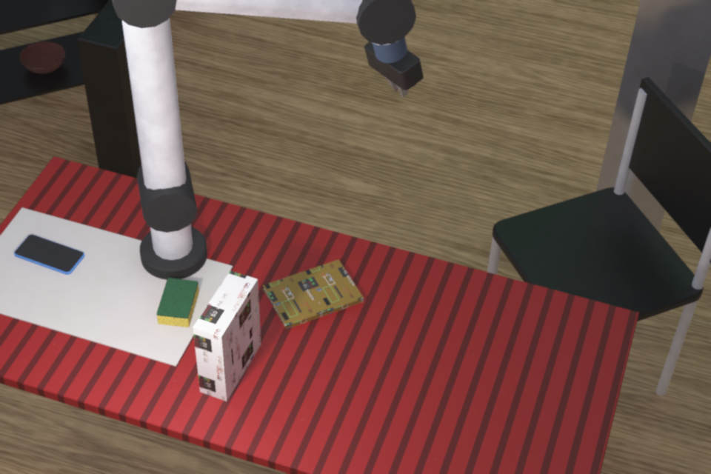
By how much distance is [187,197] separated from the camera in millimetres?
2454

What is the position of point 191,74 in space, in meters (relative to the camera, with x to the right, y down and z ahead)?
(-0.599, -0.594, 4.452)

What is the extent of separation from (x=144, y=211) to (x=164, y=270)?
176 millimetres

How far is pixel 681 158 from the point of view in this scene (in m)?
3.08

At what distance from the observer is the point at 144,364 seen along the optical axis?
2448 mm

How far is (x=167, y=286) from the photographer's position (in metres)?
2.55

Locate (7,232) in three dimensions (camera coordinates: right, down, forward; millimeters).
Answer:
(-767, -9, 2689)

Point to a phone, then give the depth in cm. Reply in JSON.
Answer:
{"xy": [49, 254], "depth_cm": 263.6}

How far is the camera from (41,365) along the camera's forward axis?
244.0 centimetres

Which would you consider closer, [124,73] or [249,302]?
[249,302]

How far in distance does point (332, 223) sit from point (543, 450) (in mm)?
1728

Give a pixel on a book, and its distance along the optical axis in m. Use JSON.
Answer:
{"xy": [312, 294], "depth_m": 2.574}

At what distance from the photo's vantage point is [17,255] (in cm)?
263.3

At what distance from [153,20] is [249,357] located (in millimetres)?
709

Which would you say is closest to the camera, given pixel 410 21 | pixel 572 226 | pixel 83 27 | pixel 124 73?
pixel 410 21

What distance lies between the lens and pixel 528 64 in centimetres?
454.3

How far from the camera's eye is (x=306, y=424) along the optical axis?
7.734ft

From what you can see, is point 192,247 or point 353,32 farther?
point 353,32

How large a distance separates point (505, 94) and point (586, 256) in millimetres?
1318
